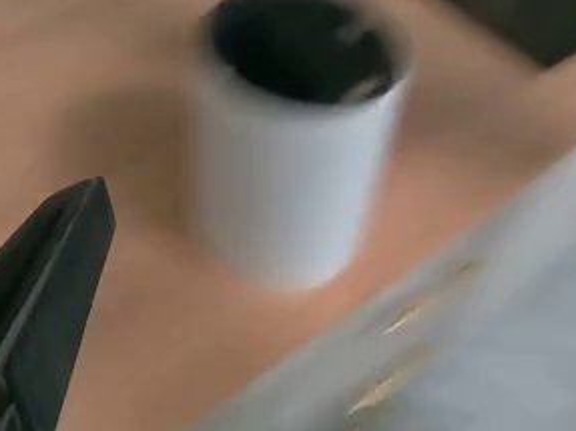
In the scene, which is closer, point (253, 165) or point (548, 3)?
point (253, 165)

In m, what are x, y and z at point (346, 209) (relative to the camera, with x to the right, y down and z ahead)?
(0.044, -0.005, 0.488)

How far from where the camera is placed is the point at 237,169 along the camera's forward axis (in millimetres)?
454

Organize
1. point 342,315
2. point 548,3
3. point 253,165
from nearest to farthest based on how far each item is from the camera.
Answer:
point 253,165, point 342,315, point 548,3

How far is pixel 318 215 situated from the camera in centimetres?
48.4

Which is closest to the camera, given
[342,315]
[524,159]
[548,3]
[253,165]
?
[253,165]

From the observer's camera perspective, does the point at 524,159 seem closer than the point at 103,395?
No

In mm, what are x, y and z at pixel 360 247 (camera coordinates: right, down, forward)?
(67, 30, 603)

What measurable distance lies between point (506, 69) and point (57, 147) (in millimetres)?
542

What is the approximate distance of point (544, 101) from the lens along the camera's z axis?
786mm

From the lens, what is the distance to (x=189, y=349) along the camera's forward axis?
0.518 meters

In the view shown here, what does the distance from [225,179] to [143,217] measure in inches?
5.88

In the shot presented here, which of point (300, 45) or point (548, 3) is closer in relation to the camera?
point (300, 45)

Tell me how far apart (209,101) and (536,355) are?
3.541ft

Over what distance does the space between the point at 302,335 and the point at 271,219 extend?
113 millimetres

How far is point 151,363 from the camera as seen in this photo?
507 mm

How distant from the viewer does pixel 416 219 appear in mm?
637

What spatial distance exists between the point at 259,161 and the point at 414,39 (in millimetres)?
458

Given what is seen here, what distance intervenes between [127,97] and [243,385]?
1.102 feet

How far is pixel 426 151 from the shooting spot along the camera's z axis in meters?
0.698

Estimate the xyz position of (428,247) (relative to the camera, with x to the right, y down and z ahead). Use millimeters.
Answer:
(134, 31, 617)

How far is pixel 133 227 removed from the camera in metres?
0.580

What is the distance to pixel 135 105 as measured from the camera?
0.675m
